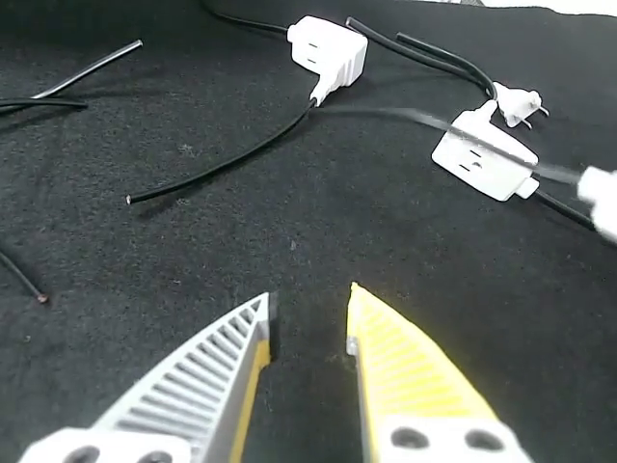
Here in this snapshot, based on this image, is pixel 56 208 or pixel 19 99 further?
pixel 19 99

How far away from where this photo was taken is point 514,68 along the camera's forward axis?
33.2 centimetres

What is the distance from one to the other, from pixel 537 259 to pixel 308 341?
12.9 centimetres

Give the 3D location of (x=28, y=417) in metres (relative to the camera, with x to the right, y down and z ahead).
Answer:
(-0.097, 0.068, 0.156)

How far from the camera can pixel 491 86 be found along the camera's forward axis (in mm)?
301

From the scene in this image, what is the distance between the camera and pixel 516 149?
0.772 ft

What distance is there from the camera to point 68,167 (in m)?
0.23

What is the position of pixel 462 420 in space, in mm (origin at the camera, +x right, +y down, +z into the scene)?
(30, 36, 82)

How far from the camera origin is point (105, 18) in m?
0.31

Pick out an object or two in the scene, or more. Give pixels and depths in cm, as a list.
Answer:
- two-prong plug [516,101]: 28.4 cm

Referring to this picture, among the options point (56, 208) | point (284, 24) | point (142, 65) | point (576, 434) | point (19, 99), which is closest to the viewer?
point (576, 434)

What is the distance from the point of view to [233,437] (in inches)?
3.67

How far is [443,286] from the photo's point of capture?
0.687 feet

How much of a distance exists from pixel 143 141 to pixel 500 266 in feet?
0.66

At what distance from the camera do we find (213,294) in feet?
0.63

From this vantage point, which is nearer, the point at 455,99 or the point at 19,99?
the point at 19,99

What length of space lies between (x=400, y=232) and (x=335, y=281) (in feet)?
0.15

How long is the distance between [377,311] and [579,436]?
0.392 ft
